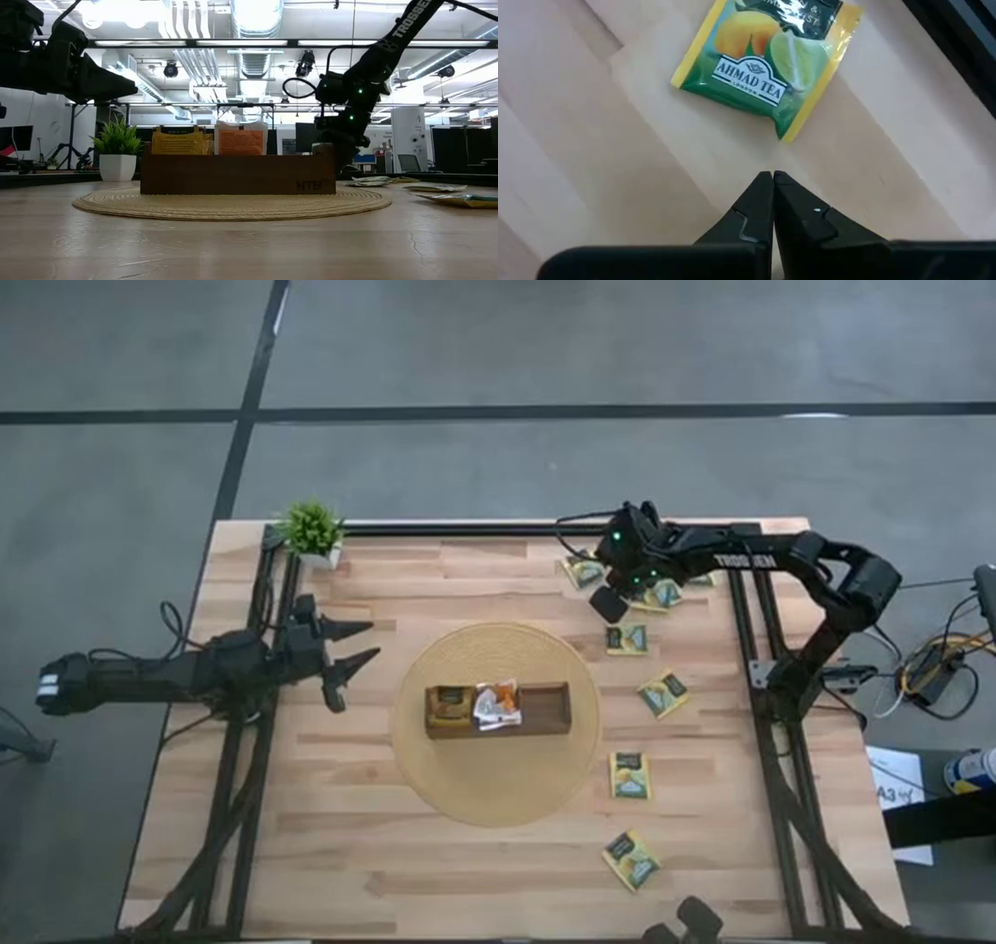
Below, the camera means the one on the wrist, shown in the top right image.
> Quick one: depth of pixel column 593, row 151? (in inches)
5.0
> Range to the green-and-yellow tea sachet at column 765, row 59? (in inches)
5.1
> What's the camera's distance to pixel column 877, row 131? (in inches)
5.5
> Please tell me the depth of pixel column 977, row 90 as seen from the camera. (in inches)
5.7
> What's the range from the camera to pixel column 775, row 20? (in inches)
5.2
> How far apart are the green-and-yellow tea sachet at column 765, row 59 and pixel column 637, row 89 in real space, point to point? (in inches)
2.4
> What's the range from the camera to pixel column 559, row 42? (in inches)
5.1
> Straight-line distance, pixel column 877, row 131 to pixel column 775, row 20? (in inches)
2.9
